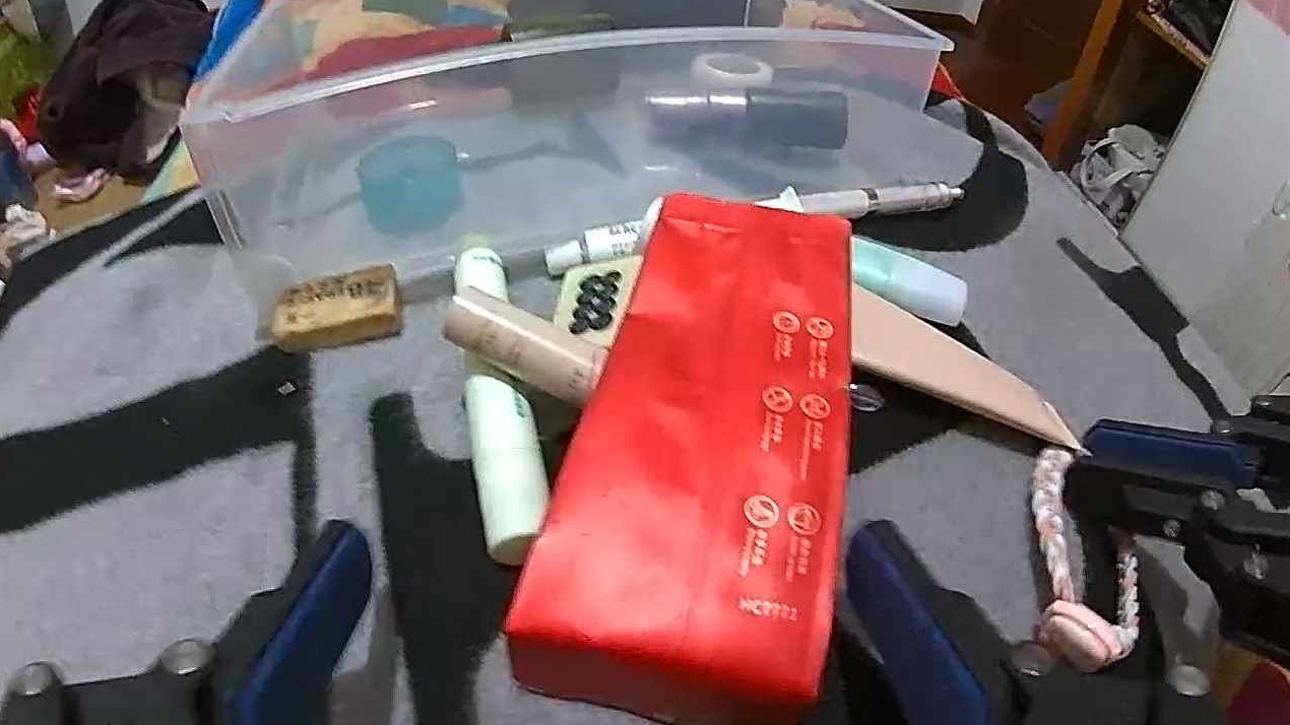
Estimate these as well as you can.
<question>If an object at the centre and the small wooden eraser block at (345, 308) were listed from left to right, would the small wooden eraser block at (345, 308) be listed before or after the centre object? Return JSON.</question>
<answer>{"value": "before"}</answer>
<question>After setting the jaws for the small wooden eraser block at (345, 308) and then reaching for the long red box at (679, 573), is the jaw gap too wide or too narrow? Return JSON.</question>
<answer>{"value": "too narrow"}</answer>
